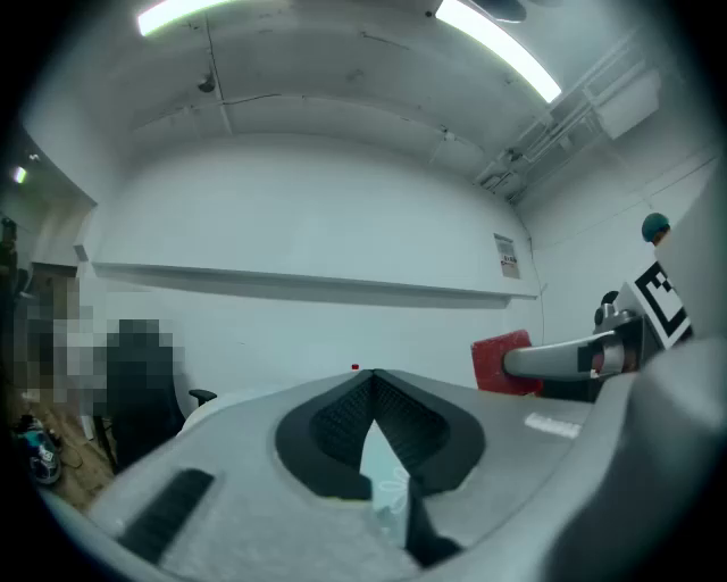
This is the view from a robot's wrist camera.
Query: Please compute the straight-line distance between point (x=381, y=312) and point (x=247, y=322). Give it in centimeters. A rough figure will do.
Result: 102 centimeters
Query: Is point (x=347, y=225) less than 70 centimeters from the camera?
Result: no
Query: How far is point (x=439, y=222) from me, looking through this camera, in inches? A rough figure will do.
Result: 60 inches
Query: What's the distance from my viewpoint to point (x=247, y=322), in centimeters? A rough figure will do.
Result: 110 centimeters
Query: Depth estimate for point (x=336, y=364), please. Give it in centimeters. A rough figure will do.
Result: 119 centimeters
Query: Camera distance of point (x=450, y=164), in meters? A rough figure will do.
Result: 1.73 meters
